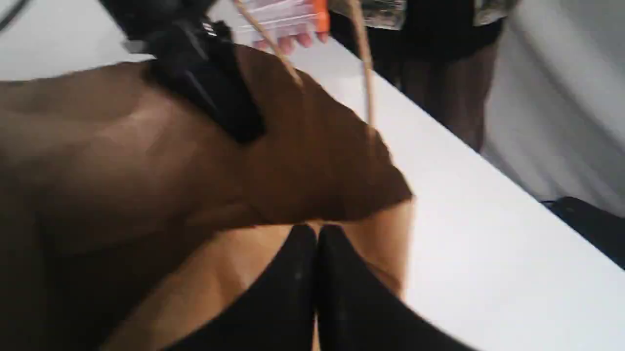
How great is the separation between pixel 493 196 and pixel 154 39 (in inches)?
16.55

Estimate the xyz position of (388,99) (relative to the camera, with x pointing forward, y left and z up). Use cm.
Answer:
(65.0, -10.7, 7.7)

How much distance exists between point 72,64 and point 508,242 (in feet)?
2.313

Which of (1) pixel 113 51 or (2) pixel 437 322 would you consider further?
(1) pixel 113 51

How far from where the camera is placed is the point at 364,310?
7.5cm

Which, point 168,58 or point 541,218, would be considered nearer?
point 168,58

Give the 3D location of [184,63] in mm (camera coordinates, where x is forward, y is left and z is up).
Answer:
(322, 94, 64)

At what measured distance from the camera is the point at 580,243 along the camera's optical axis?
1.637 ft

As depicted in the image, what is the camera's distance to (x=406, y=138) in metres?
0.601

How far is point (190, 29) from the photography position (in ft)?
1.022

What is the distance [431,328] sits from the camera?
6.9 cm

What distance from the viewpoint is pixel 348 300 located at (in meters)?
0.079

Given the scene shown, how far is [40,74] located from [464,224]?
683 millimetres

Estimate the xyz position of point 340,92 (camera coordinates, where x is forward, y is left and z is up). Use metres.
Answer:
(0.658, -0.037, 0.087)

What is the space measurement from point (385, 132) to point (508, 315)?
0.868 feet

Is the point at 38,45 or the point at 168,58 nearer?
the point at 168,58

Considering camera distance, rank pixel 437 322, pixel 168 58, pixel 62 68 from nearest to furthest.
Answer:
pixel 168 58
pixel 437 322
pixel 62 68

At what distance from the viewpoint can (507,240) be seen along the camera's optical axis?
501 millimetres

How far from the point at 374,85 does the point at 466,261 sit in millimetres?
297

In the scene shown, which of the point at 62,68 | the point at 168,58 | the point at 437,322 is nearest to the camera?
the point at 168,58

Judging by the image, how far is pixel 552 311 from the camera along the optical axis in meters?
0.449

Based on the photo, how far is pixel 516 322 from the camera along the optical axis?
17.37 inches
